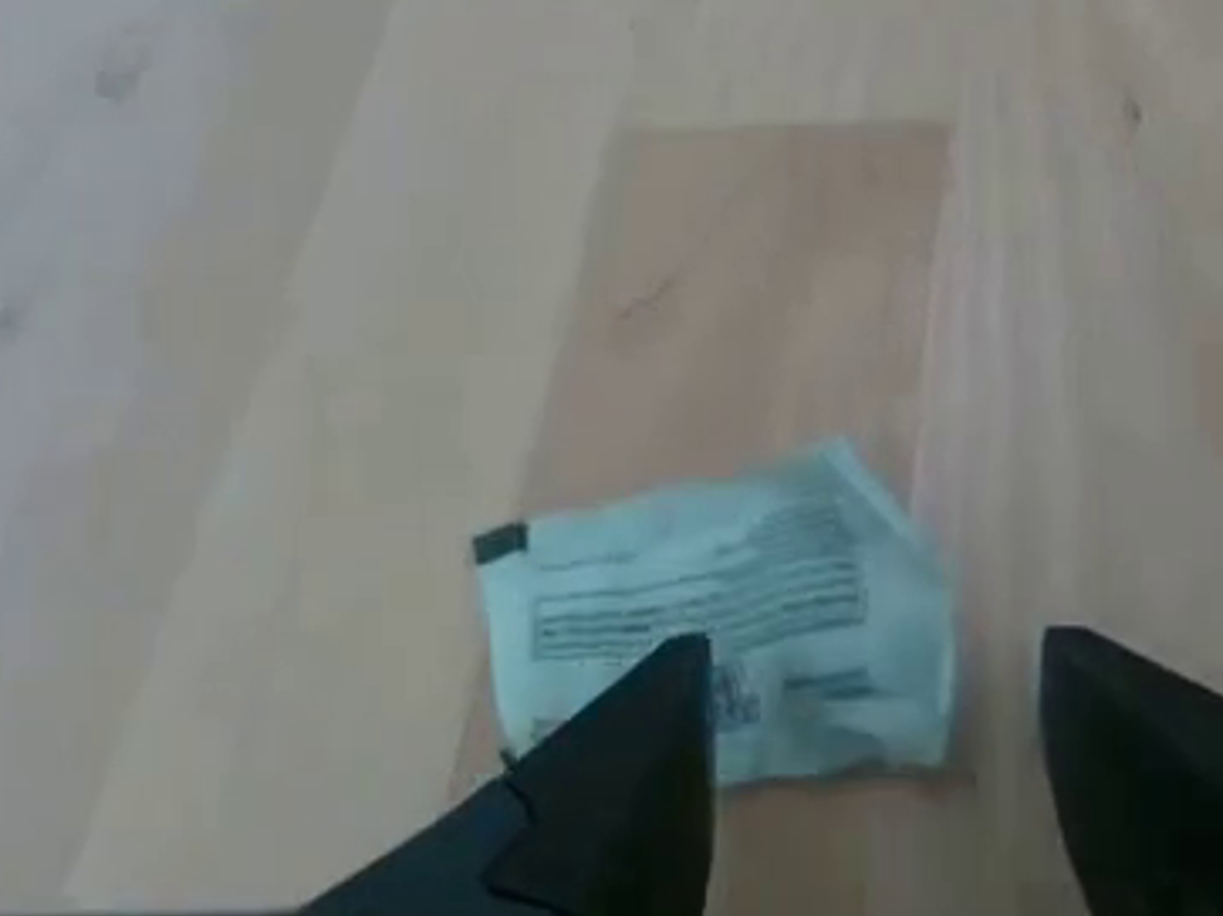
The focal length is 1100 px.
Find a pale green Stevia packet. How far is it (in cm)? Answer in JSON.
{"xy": [731, 630], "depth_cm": 10.8}
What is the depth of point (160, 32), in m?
0.19
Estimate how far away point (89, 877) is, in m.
0.12
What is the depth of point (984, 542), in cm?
11.4
